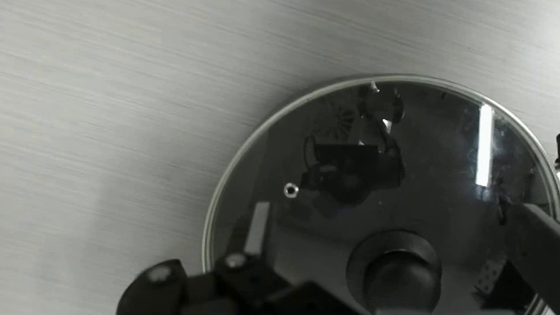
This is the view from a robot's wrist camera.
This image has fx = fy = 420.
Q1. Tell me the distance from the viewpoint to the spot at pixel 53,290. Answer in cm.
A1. Depth: 42.7 cm.

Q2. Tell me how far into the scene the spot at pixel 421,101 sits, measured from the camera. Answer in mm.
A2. Roughly 276 mm from the viewpoint.

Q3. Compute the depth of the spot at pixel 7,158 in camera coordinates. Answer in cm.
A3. 39.8 cm.

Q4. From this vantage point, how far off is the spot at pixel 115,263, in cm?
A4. 41.7 cm from the camera.

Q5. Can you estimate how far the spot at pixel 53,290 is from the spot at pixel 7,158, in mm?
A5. Looks like 134 mm.

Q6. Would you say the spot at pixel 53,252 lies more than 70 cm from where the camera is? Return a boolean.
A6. False

